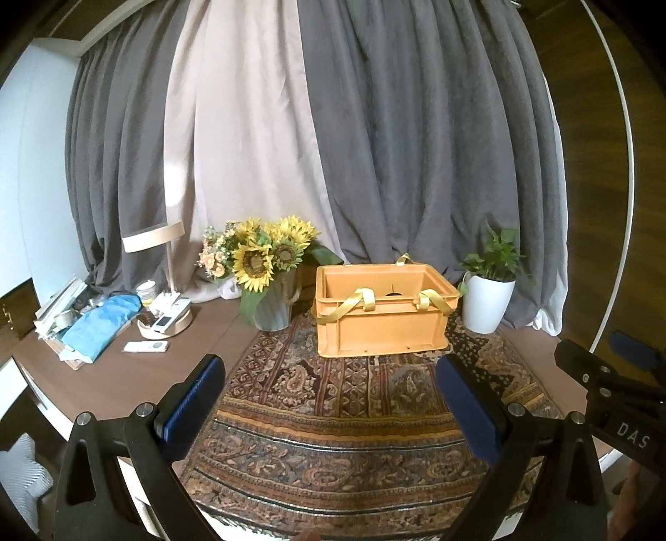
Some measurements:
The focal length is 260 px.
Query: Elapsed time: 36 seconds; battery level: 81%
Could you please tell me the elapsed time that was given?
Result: The elapsed time given is 36 seconds.
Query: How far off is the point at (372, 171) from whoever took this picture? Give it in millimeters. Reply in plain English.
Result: The distance from the camera to the point at (372, 171) comes out to 583 millimetres.
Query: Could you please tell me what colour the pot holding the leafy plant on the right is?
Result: The pot holding the leafy plant on the right is white.
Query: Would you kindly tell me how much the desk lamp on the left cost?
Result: I'm afraid I can't tell the lamp's price from the photo.
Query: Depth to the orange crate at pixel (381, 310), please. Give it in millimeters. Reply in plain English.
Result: The orange crate at pixel (381, 310) is at a depth of 482 millimetres.
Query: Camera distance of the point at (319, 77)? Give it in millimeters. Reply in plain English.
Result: The distance between the lens and the point at (319, 77) is 522 millimetres.
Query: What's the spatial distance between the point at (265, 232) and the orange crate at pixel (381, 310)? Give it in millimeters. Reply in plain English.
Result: Straight-line distance, the point at (265, 232) to the orange crate at pixel (381, 310): 288 millimetres.
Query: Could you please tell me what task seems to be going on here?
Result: Two gripper arms seem to be getting ready to handle the container on the patterned rug.
